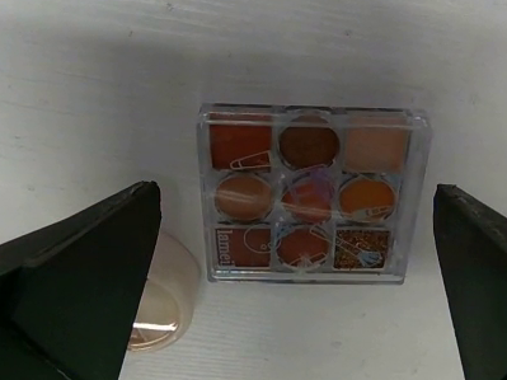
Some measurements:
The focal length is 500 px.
If objects in the photo were listed from top to bottom, which of the square pink-toned palette or the round beige compact would come later? -> the round beige compact
A sideways reach starts at the square pink-toned palette and ends at the round beige compact. Which image direction is that, right or left? -> left
If the robot exchanged the positions of the square pink-toned palette and the round beige compact, would the round beige compact appear on the left or right of the square pink-toned palette? -> right
Were the photo printed and hung upside down on a wall, which of the square pink-toned palette or the round beige compact would be seen nearer the ceiling? -> the round beige compact
